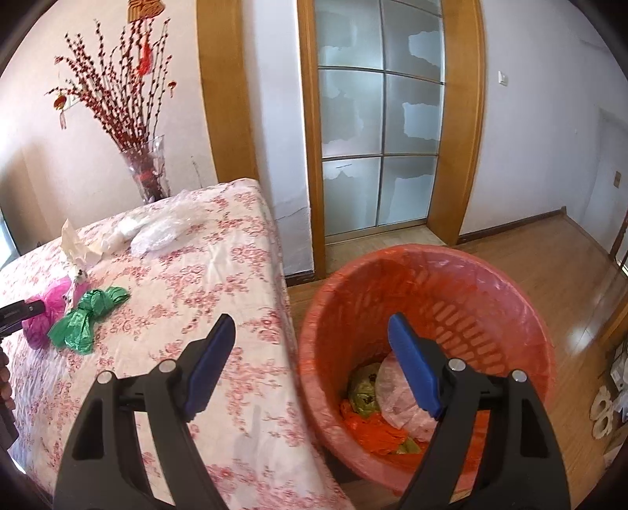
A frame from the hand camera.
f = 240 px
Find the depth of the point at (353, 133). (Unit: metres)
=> approximately 1.179m
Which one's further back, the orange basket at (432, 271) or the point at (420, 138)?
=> the point at (420, 138)
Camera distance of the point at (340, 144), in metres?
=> approximately 1.204m
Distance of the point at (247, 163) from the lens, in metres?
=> approximately 0.846m
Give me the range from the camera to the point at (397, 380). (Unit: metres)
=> approximately 0.324m
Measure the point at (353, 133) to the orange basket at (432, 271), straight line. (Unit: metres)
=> approximately 1.120m
